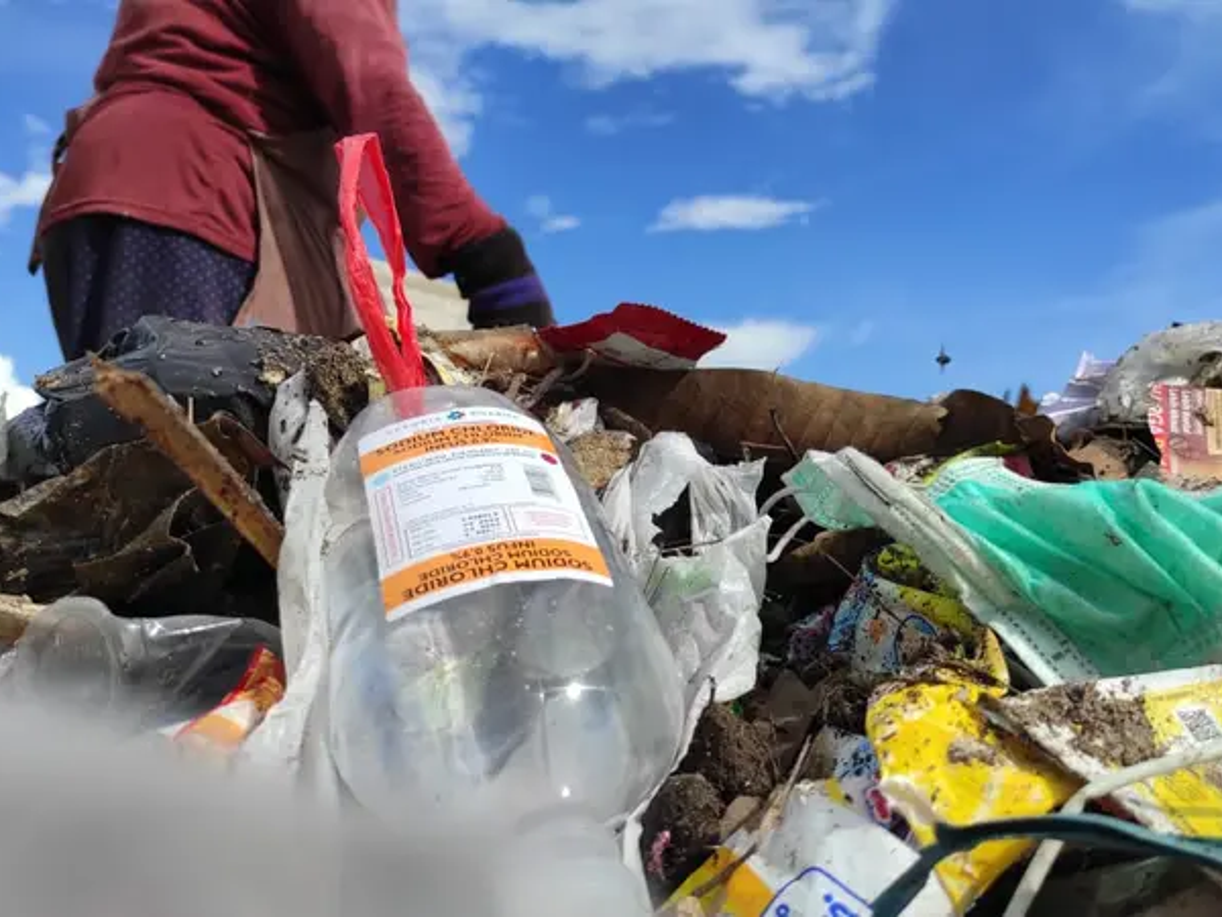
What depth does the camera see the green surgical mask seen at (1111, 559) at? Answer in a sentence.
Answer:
The camera sees the green surgical mask seen at (1111, 559) at a depth of 0.411 metres.
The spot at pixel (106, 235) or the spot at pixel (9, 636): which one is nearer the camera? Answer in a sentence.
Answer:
Comparing the spot at pixel (106, 235) with the spot at pixel (9, 636), the nearer to the camera is the spot at pixel (9, 636).
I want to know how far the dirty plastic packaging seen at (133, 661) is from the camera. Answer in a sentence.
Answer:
The dirty plastic packaging seen at (133, 661) is at a depth of 0.406 metres.
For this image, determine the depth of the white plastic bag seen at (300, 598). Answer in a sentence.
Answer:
The white plastic bag seen at (300, 598) is at a depth of 0.398 metres.
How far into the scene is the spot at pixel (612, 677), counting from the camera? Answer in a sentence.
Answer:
The distance from the camera to the spot at pixel (612, 677) is 0.395 metres.
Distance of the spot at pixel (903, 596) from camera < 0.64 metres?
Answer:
Yes.
